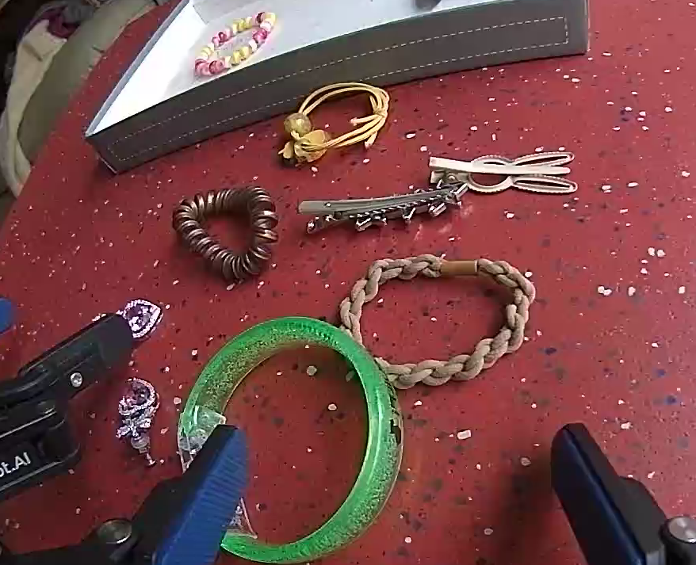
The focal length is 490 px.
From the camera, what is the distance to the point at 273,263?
0.631ft

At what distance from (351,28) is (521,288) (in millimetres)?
217

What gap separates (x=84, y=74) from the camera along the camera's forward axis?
84.9 cm

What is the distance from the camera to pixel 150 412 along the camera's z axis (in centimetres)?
16.6

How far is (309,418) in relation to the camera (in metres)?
0.150

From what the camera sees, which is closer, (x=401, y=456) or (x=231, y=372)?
(x=401, y=456)

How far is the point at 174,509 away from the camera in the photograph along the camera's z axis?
0.082 metres

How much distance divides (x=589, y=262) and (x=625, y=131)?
6.8 cm

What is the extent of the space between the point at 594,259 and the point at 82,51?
3.566 ft

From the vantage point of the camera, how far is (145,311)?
198mm

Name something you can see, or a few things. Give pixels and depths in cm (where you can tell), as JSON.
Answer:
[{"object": "braided bracelet", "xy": [437, 329]}, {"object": "green bangle", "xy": [296, 439]}, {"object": "yellow hair tie", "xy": [334, 130]}, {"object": "grey tray", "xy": [331, 51], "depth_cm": 21.2}, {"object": "brown coil tie", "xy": [224, 230]}]

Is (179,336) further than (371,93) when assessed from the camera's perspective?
No

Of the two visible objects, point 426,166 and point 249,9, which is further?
point 249,9

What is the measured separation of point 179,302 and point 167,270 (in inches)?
0.92

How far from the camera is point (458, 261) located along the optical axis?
0.154 meters

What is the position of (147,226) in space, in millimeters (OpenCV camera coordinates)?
(-106, -30, 243)

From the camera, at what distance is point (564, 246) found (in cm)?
15.0

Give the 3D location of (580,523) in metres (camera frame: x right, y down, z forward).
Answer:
(0.047, 0.050, 0.084)
